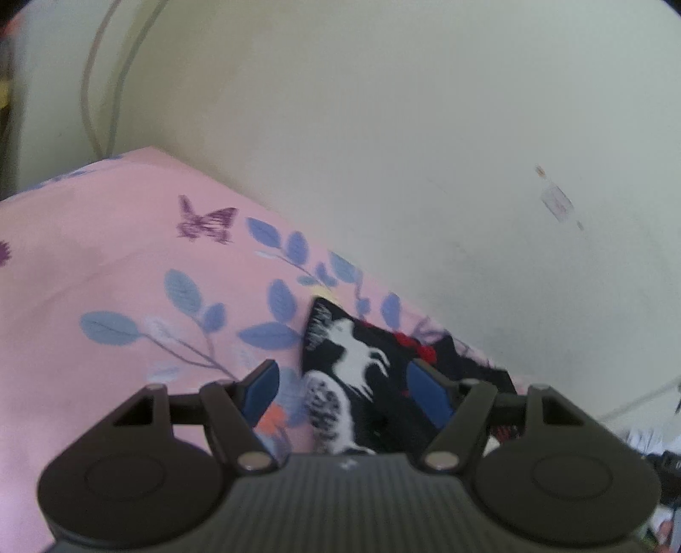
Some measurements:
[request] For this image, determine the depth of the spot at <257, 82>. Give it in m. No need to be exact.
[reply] 0.25 metres
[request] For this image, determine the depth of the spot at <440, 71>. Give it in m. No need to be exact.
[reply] 0.22 metres
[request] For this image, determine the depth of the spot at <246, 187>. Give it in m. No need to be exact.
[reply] 0.31 metres
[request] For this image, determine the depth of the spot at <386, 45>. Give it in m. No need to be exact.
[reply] 0.22 metres
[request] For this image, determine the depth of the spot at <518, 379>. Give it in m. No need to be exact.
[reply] 0.38 metres
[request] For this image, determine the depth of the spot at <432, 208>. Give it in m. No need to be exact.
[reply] 0.29 metres
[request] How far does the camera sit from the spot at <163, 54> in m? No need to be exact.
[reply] 0.24 metres
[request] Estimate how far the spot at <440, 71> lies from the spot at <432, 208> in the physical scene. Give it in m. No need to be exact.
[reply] 0.13 metres
